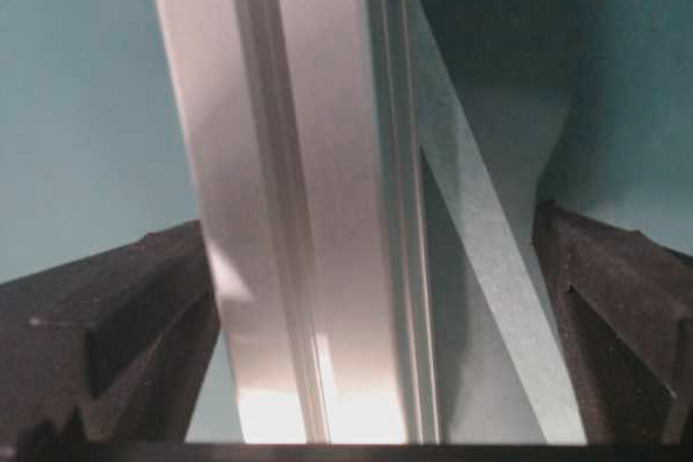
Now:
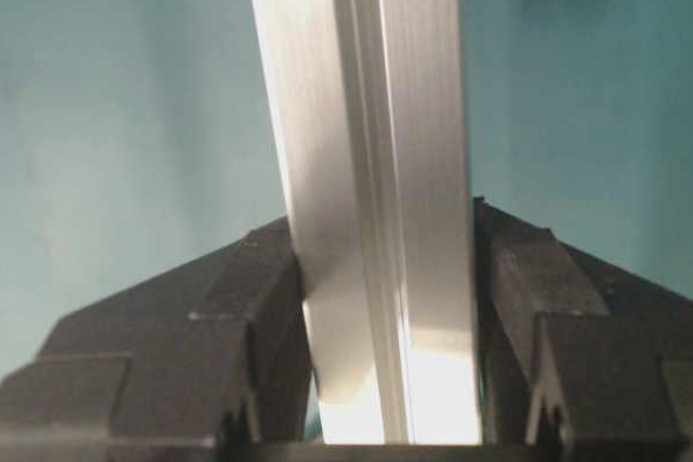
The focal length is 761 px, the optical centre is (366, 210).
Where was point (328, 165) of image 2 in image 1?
moved
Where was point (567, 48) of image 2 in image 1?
out of view
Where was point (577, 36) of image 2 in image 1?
out of view
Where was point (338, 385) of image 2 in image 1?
moved
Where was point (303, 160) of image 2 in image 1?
moved
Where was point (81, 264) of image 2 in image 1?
out of view
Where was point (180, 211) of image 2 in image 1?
out of view
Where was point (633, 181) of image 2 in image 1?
out of view
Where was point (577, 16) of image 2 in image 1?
out of view
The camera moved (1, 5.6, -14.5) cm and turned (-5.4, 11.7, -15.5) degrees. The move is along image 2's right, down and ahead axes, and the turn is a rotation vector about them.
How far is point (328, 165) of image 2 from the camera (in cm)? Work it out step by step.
Same point in image 1: it moved, so can't triangulate
Depth ≈ 11.6 cm
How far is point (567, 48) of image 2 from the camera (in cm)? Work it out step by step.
Same point in image 1: out of view, so can't triangulate
Depth ≈ 31.0 cm
